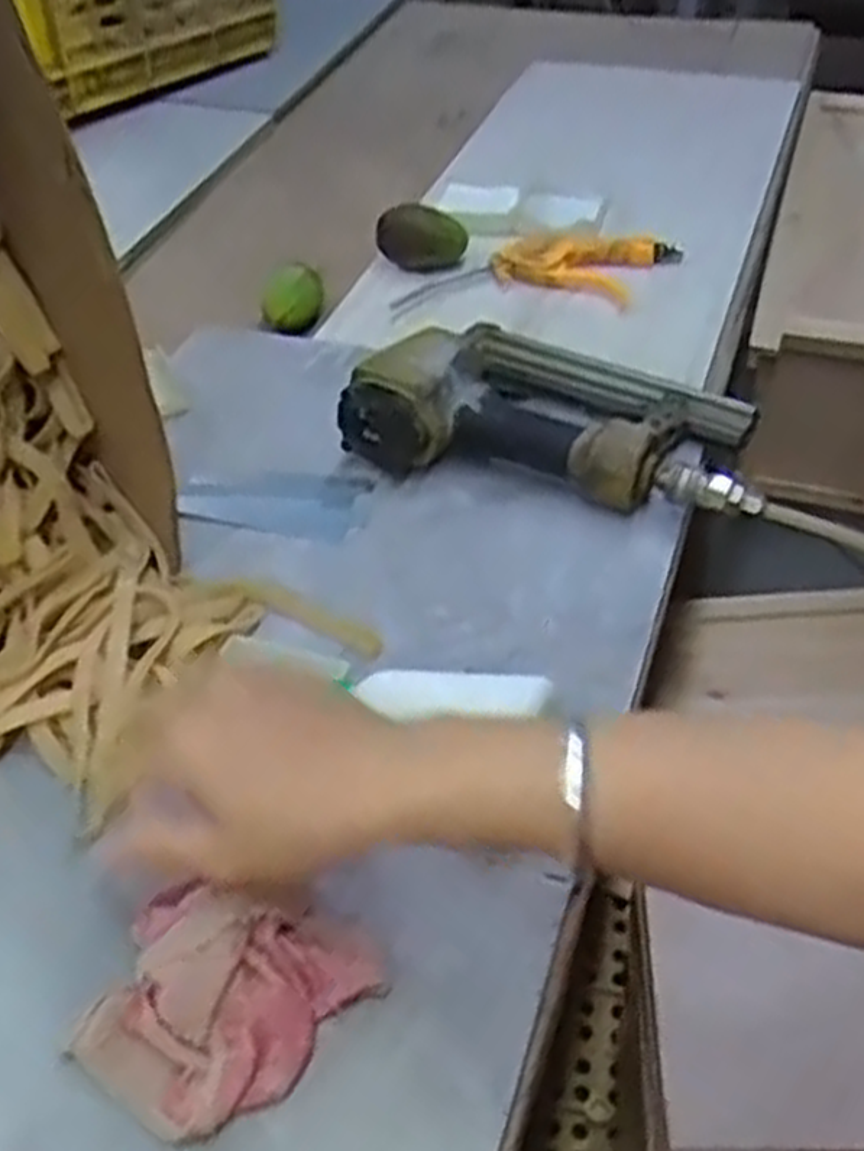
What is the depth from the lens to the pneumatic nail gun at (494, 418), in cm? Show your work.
Edges: (350, 374), (747, 442)
True size parallel to the image plane ≈ 26.6 cm
Apparent size = √((747 - 350)² + (442 - 374)²) = 403 px
Focal length ≈ 1160 px
Distance = focal length × true size / apparent size = 1160 × 26.6 / 403 = 76.6 cm
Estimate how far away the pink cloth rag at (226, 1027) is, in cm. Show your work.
Edges: (307, 902), (121, 1104)
True size parallel to the image plane ≈ 11.4 cm
Apparent size = √((307 - 121)² + (1104 - 902)²) = 275 px
Distance = focal length × true size / apparent size = 1160 × 11.4 / 275 = 48.1 cm
